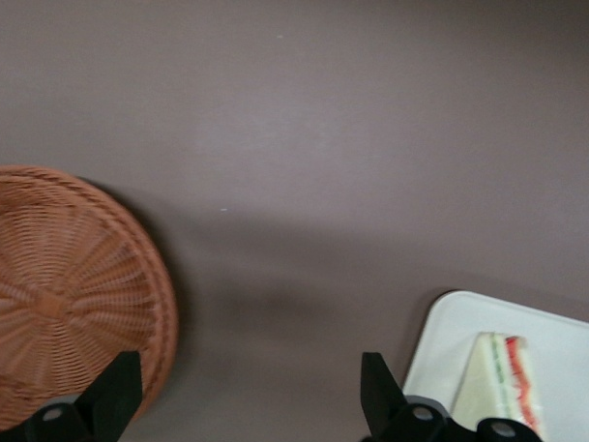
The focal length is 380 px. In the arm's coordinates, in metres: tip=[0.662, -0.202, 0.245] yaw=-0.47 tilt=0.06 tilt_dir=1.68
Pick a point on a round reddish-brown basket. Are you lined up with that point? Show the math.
Round reddish-brown basket: pixel (72, 290)
Where the gripper would land: (276, 259)
Offset right in the picture ≈ -0.221 m
Offset up in the picture ≈ -0.030 m
Picture right, in the arm's axes = (cos(yaw), sin(yaw)) = (cos(-0.47), sin(-0.47)) = (0.892, -0.453)
Picture up, in the arm's axes = (-sin(yaw), cos(yaw)) = (0.453, 0.892)
Move = offset right × picture right + offset up × picture up = -0.221 × (0.892, -0.453) + (-0.030) × (0.453, 0.892) = (-0.211, 0.073) m
New position = tip + move = (0.662, -0.202) + (-0.211, 0.073) = (0.451, -0.129) m
Distance to move = √((-0.211)² + 0.073²) = 0.223 m
Lined up (within 0.02 m)? 0.223 ≥ 0.02, so no
